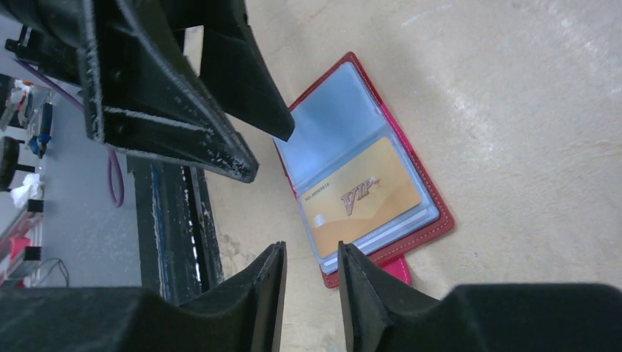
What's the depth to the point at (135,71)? Estimated at 15.9 centimetres.
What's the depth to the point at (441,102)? Estimated at 21.3 centimetres.
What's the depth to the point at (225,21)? Estimated at 19.7 centimetres.
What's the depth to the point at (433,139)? Estimated at 21.2 centimetres.
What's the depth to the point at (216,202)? Estimated at 34.3 centimetres.
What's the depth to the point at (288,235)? Estimated at 27.5 centimetres.
